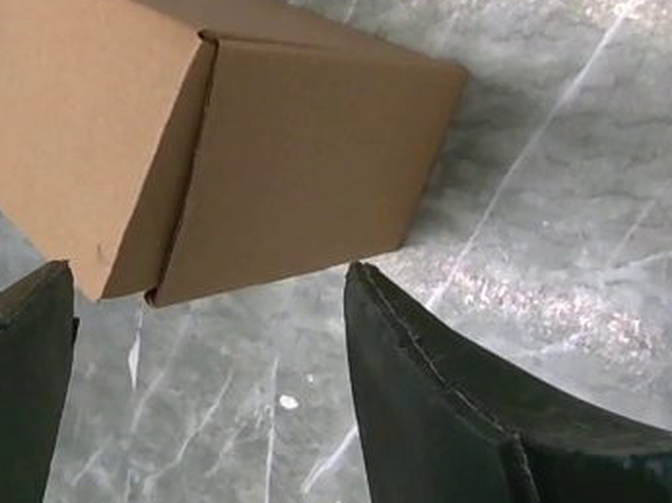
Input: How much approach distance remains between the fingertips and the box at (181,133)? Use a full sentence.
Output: In the pointing direction, the distance still to close between the jaws and the box at (181,133) is 2.4cm.
